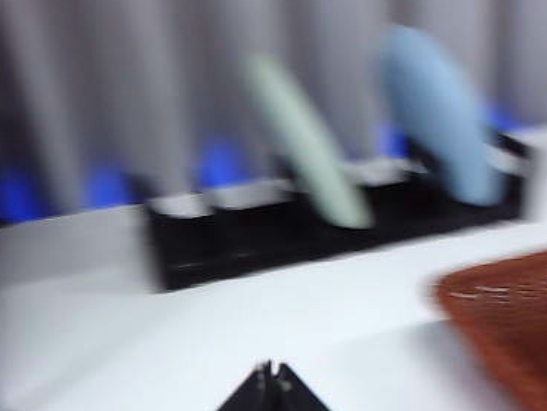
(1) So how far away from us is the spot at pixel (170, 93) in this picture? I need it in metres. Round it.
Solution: 0.78
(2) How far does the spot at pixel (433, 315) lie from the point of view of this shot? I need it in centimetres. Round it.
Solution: 56
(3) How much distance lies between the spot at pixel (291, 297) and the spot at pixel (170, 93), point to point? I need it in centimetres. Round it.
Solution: 31
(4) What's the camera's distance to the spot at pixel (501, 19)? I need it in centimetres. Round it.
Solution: 91
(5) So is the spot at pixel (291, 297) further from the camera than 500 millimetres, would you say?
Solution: Yes.
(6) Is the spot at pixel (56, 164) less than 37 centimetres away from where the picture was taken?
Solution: No.
